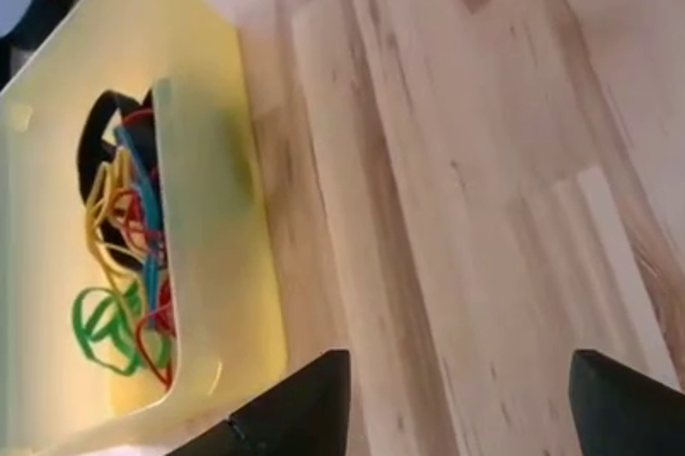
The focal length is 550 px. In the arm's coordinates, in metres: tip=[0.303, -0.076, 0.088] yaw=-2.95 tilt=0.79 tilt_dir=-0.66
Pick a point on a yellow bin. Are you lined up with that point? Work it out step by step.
Yellow bin: pixel (63, 417)
Where the gripper would land, going straight down: (609, 389)
Gap right in the image ≈ -0.323 m
Gap up in the image ≈ -0.013 m
Image right, in the arm's axes = (cos(yaw), sin(yaw)) = (cos(-2.95), sin(-2.95)) = (-0.982, -0.190)
Image up, in the arm's axes = (-sin(yaw), cos(yaw)) = (0.190, -0.982)
Move = gap right × image right + gap up × image up = -0.323 × (-0.982, -0.190) + (-0.013) × (0.190, -0.982) = (0.315, 0.074) m
Goal = tip + move = (0.303, -0.076) + (0.315, 0.074) = (0.618, -0.002) m
Distance to move = √(0.315² + 0.074²) = 0.324 m
Lined up (within 0.02 m)? 0.324 ≥ 0.02, so no
